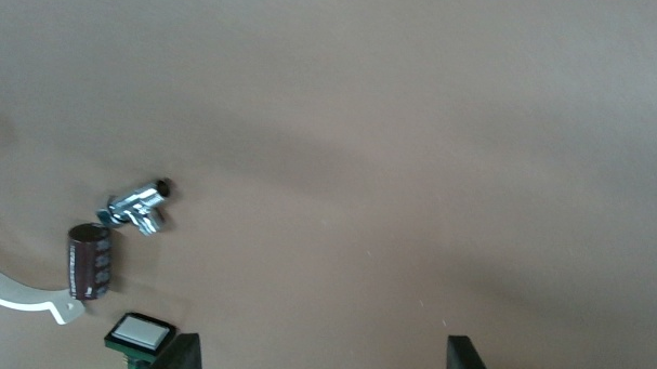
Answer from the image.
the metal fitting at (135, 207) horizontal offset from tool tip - Left by 15.4 cm.
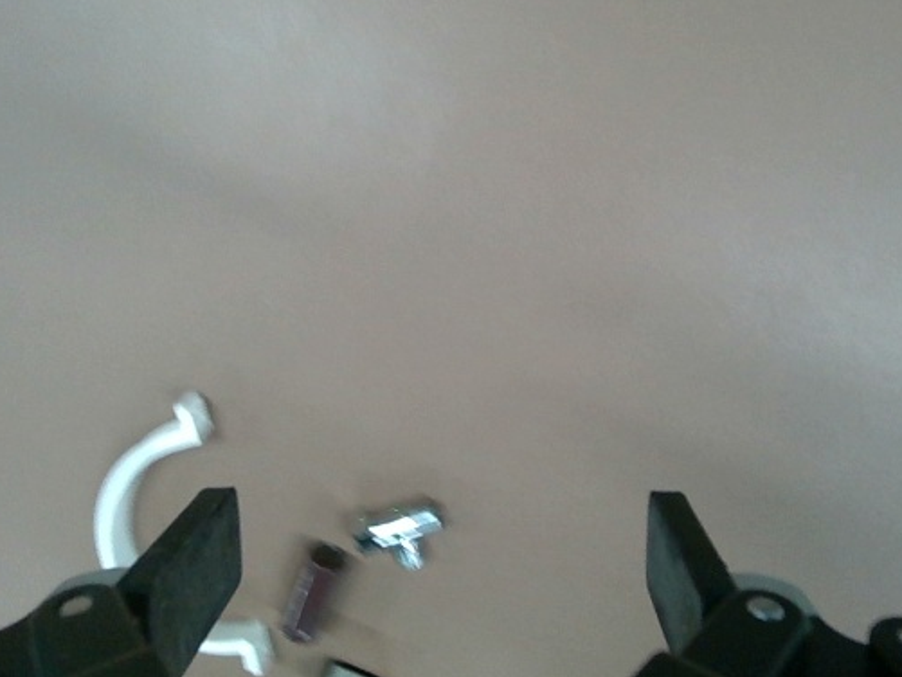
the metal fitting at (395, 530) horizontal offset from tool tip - Left by 5.2 cm.
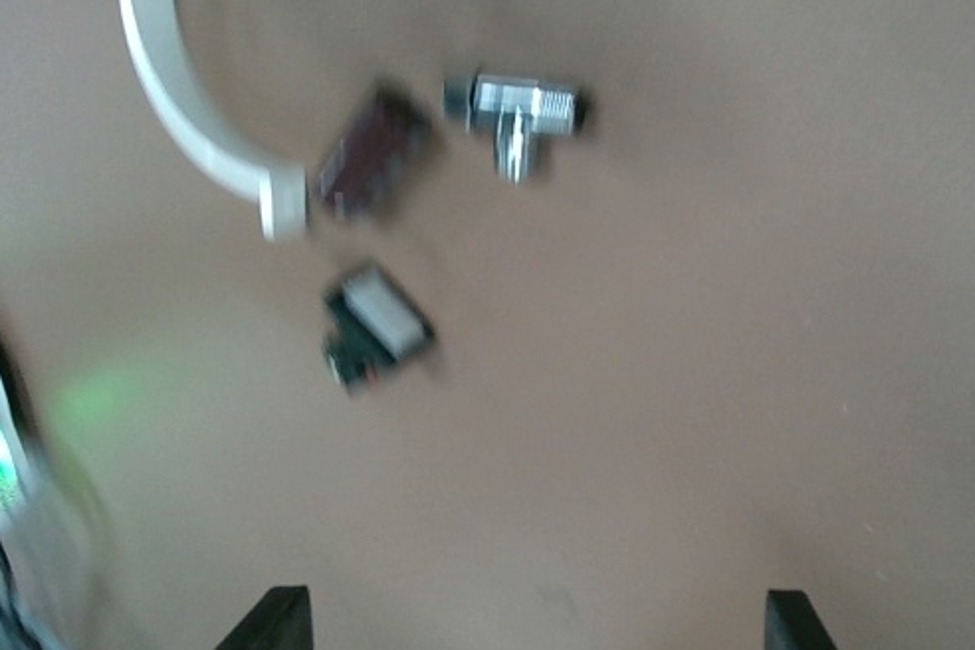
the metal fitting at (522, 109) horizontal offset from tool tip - Left by 1.6 cm.
